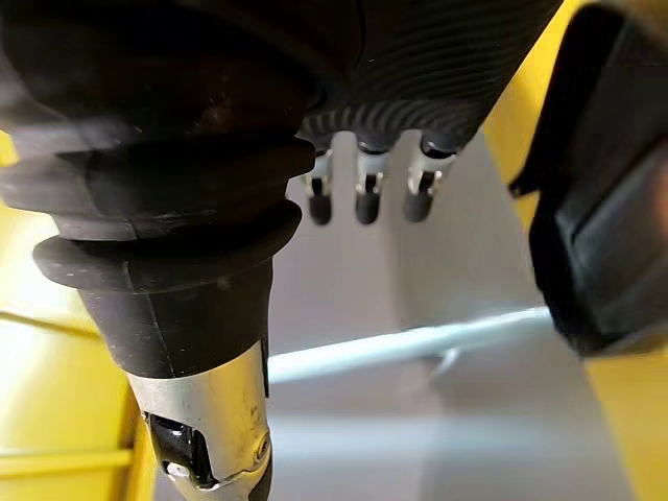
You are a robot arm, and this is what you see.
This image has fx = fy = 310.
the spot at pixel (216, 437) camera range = 8.0 centimetres.
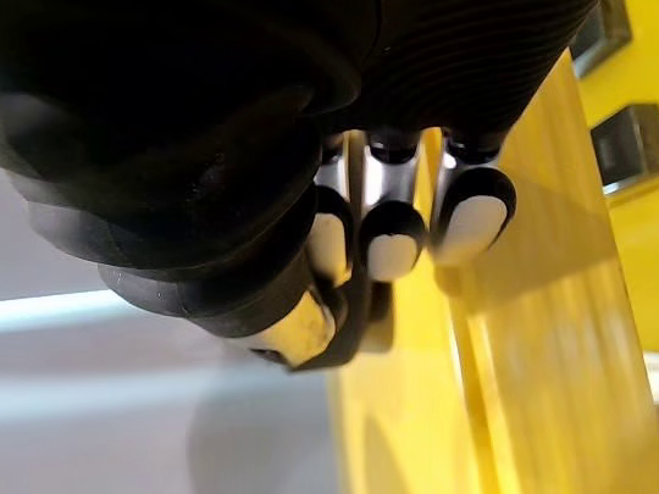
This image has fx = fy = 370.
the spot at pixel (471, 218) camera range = 12.0 centimetres.
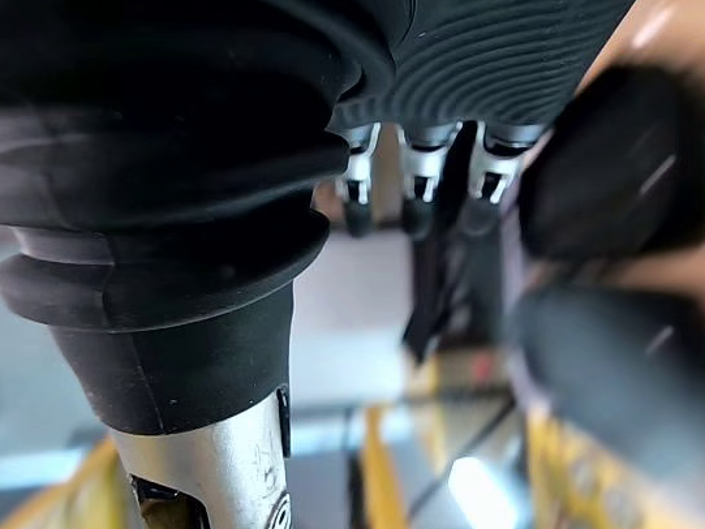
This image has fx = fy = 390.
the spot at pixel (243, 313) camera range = 6.4 centimetres.
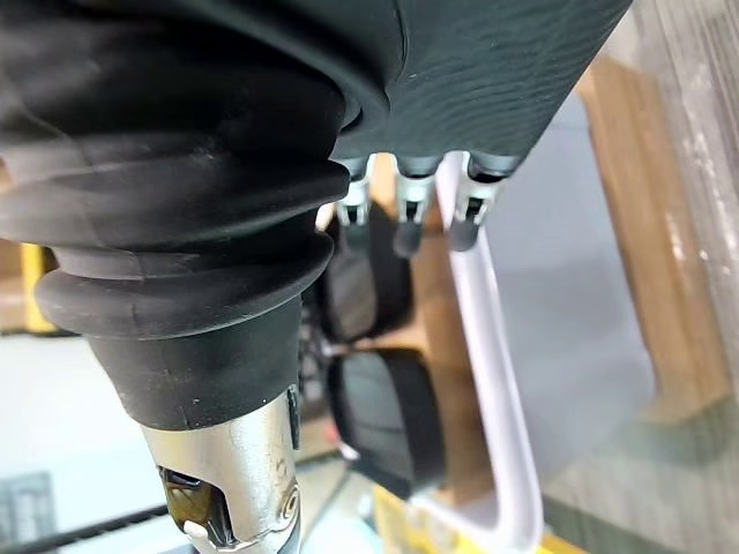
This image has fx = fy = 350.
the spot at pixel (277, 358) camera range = 7.1 centimetres.
